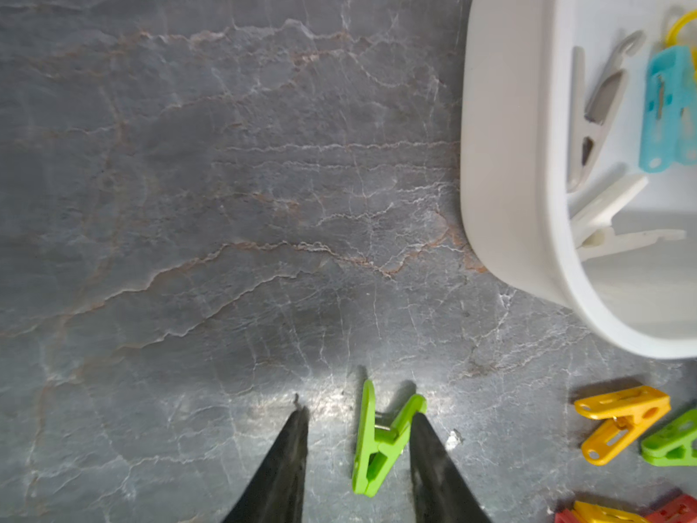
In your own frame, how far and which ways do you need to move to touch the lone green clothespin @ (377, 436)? right 0.9cm / down 3.8cm / forward 2.1cm
